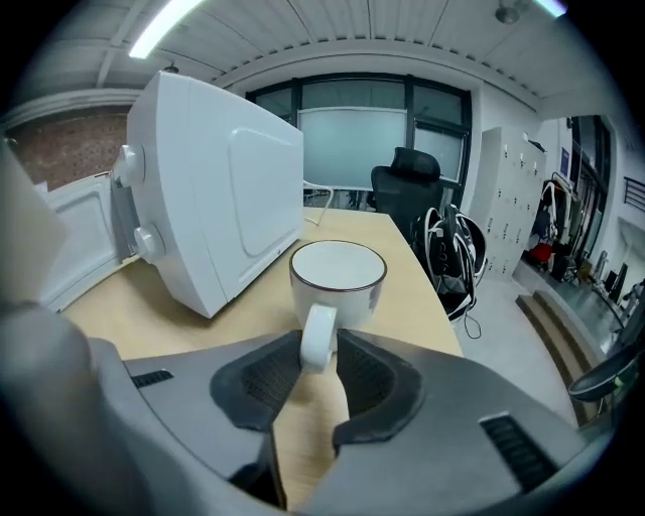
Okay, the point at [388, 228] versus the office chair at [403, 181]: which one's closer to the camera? The point at [388, 228] is in front.
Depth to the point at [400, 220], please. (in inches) Approximately 34.1 inches.
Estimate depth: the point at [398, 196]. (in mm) Looks like 820 millimeters.
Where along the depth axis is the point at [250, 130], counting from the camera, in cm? Roughly 15.4 centimeters.
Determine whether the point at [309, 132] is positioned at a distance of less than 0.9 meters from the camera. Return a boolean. False
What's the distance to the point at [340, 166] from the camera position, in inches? It's roughly 85.7 inches from the lens.
